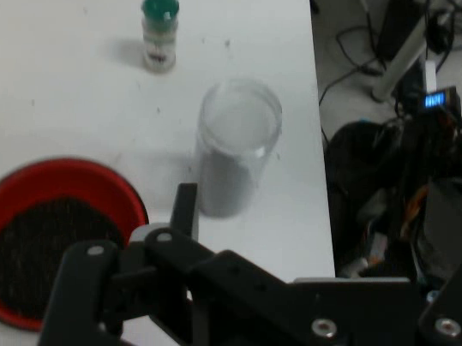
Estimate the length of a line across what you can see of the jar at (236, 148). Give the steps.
Physical size: about 6.0 cm
Edges: (197, 148), (273, 148)
Size in the image = 273 - 197 = 76 px
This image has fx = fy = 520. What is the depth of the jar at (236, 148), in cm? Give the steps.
Depth = focal length * physical size / size in the image = 520 * 6.0 / 76 = 41.1 cm
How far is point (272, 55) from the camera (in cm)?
62.9
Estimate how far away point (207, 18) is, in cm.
64.3
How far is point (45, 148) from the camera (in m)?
0.547
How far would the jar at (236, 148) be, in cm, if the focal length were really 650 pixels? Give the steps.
Depth = focal length * physical size / size in the image = 650 * 6.0 / 76 = 51.3 cm
